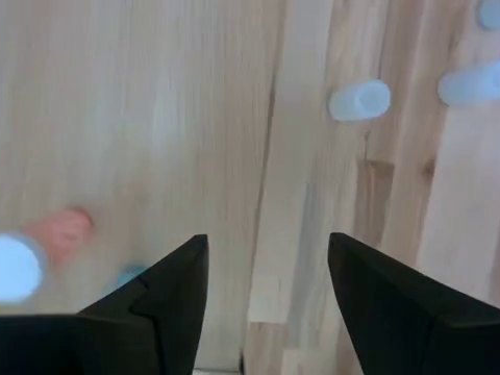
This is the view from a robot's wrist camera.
Question: If a laser pointer held at the white bottle seen at (485,82) put its dot on the small bottle seen at (13,256), in which direction across the image was it shining, left or right?
A) right
B) left
Answer: B

Question: If you rotated the image a full 360 degrees, which side of the white bottle seen at (485,82) would the small bottle seen at (13,256) be on, left or right?
A) right
B) left
Answer: B

Question: If this were one lens of a stereo pair, which would show the smaller disparity between left and right images: the small bottle seen at (13,256) or the white bottle seen at (485,82)?
A) the white bottle
B) the small bottle
Answer: A

